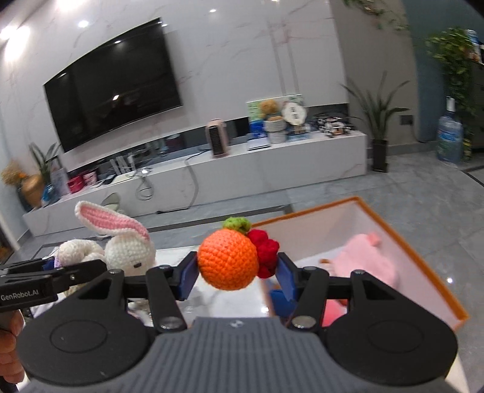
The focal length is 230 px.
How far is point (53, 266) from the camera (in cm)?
17.4
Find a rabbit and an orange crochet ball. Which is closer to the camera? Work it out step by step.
Rabbit: pixel (130, 251), depth ≈ 19.5 cm
Orange crochet ball: pixel (227, 255), depth ≈ 12.0 cm
Compare the depths: 12.0 < 19.5
Answer: orange crochet ball
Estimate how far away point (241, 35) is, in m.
1.241
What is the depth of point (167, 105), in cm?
140.3
